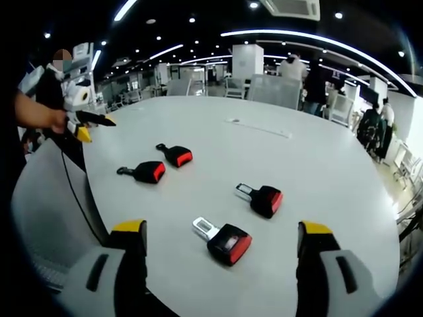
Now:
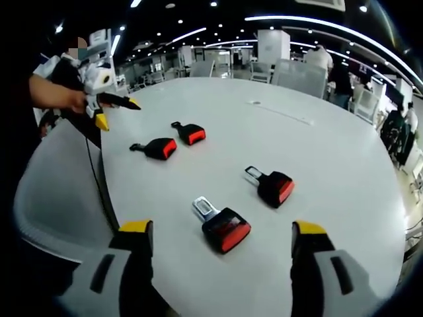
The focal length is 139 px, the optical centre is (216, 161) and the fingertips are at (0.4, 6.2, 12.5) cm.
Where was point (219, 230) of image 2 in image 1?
[224, 244]
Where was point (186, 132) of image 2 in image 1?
[173, 154]
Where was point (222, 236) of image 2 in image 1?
[227, 250]
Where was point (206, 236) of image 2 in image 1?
[211, 252]
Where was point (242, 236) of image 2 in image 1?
[245, 248]
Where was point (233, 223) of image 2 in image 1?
[236, 237]
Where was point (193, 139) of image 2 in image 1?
[181, 161]
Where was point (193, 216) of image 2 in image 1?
[196, 236]
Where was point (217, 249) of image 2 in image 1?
[224, 263]
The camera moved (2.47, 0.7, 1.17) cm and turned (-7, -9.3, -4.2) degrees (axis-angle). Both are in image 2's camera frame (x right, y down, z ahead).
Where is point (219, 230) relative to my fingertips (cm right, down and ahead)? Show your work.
Match in image 1: (224, 244)
Lens distortion: large, but it mostly cancels out here
With the camera's turn undone = (224, 244) rotated by (7, 9.3, 4.2) degrees = (241, 225)
Shift in x = 241 - 219 = 22 px
Pixels from centre = 241 - 216 = 25 px
Depth = (focal length × move right - pixels from centre × move ahead) / shift = (139 × 2.47 - 25 × 1.17) / 22 = (343.33 - 29.25) / 22 = 314.08 / 22 = 14.3 cm
Right of the camera ≈ 0.4 cm
Down from the camera ≈ 7.8 cm
Offset = (right, down, depth) - fingertips = (0.4, 7.8, 14.3) - (0.4, 6.2, 12.5) = (0.0, 1.6, 1.8) cm
If I closed now, would that point be between the fingertips? no
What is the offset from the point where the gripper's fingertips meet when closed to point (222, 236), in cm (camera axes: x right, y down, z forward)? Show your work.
Match in image 1: (227, 250)
Lens distortion: large, but it mostly cancels out here
With the camera's turn undone = (227, 250) rotated by (7, 9.3, 4.2) degrees = (243, 231)
Shift in x = 243 - 222 = 21 px
Pixels from centre = 243 - 216 = 27 px
Depth = (focal length × move right - pixels from centre × move ahead) / shift = (139 × 2.47 - 27 × 1.17) / 21 = (343.33 - 31.59) / 21 = 311.74 / 21 = 14.8 cm
Right of the camera ≈ 0.7 cm
Down from the camera ≈ 8.9 cm
Offset = (right, down, depth) - fingertips = (0.7, 8.9, 14.8) - (0.4, 6.2, 12.5) = (0.3, 2.7, 2.3) cm
If I closed now, would that point be between the fingertips? no
